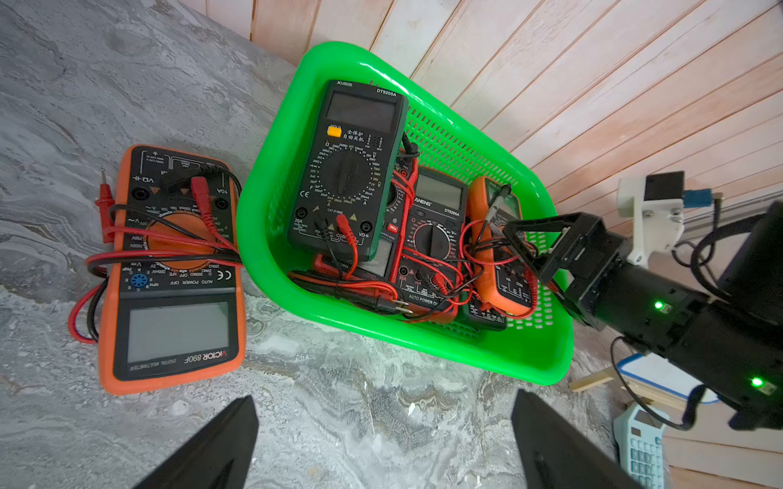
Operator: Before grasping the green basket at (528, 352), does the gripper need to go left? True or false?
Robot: False.
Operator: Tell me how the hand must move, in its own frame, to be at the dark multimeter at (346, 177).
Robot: Left by 0.033m / up by 0.034m / forward by 0.174m.
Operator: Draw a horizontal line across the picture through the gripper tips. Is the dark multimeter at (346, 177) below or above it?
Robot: Above.
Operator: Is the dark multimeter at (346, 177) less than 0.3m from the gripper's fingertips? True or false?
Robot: True.
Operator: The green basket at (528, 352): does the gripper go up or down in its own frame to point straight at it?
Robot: Down.
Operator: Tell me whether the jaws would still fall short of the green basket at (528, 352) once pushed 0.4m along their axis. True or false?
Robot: False.
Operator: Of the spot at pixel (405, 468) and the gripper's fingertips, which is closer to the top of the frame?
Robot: The gripper's fingertips.
